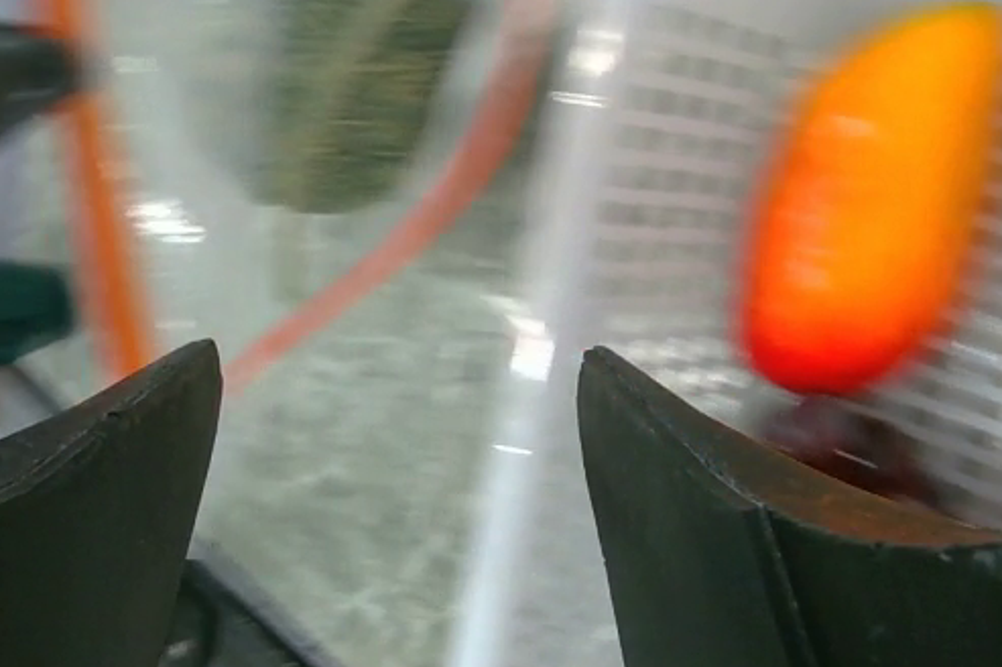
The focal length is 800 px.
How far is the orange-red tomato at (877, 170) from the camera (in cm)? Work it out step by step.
Actual size ≈ 10.4 cm
Opposite edges: (818, 391), (921, 10)
Size in the image = √((921 − 818)² + (391 − 10)²) = 395 px
Distance = focal length × actual size ÷ size in the image = 800 × 10.4 ÷ 395 = 21.1 cm
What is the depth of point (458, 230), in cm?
37.1
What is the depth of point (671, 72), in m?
0.209
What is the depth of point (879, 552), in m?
0.049
